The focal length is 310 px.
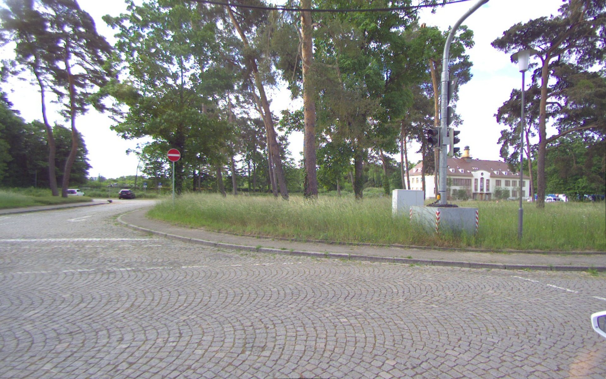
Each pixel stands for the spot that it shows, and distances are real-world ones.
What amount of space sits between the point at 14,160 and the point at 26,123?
8.66 meters

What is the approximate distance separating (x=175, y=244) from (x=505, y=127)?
70.9m

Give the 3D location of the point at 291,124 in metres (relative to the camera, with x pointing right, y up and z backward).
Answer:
(-1.08, 4.98, -24.12)

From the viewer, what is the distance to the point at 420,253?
800 centimetres

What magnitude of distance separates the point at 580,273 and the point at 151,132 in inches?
787

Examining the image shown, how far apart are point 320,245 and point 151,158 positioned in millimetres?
81888

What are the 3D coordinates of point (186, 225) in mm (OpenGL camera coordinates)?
(-4767, -1296, -12414)

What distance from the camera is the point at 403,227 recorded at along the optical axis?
9433 millimetres

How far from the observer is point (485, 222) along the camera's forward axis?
10.8 meters

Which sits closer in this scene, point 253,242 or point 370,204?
point 253,242

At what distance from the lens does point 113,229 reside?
1193 cm

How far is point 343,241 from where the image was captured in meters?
9.19

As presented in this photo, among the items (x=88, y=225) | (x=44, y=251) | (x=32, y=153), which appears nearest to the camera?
(x=44, y=251)

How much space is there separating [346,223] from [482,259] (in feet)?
13.3

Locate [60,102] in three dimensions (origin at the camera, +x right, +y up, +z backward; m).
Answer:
(-27.21, 9.49, -34.53)

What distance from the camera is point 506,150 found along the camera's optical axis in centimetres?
6403

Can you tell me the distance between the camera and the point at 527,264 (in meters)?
7.05

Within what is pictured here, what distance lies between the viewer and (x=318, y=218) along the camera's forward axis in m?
10.2

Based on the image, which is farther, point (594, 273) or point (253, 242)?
point (253, 242)

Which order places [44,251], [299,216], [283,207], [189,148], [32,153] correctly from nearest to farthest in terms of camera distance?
[44,251] → [299,216] → [283,207] → [189,148] → [32,153]

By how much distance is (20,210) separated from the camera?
757 inches

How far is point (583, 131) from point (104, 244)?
2853 centimetres
